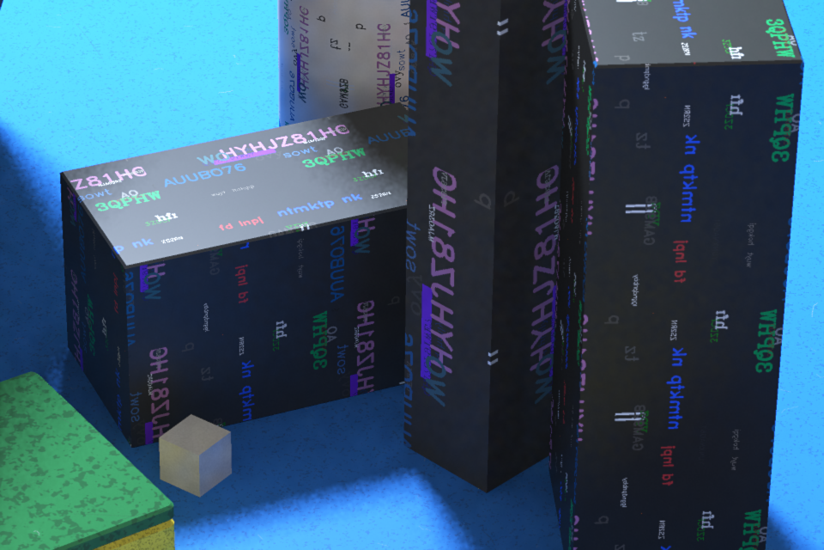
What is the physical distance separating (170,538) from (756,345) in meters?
0.201

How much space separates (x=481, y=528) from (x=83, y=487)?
137 millimetres

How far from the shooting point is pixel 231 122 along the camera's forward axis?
1.452 metres

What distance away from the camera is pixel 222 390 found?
1.265 metres

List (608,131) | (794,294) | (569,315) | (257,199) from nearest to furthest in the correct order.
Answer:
(608,131)
(569,315)
(257,199)
(794,294)

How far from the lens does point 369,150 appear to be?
4.226 feet

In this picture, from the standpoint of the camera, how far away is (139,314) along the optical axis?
123.4 cm

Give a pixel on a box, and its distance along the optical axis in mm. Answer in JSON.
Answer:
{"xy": [240, 272], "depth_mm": 1243}

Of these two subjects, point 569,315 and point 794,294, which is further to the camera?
point 794,294

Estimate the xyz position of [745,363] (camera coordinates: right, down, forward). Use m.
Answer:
(0.105, 0.028, 1.151)

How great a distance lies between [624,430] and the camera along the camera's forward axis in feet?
3.810

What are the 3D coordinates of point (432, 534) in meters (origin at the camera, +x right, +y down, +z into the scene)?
(0.007, 0.087, 1.223)

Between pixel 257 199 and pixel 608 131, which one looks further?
pixel 257 199

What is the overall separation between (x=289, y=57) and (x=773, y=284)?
0.275 metres

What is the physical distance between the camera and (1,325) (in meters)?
1.327

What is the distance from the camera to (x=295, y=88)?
134.7 centimetres

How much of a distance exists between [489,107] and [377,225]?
106 mm

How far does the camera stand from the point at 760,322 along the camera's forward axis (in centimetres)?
114.3
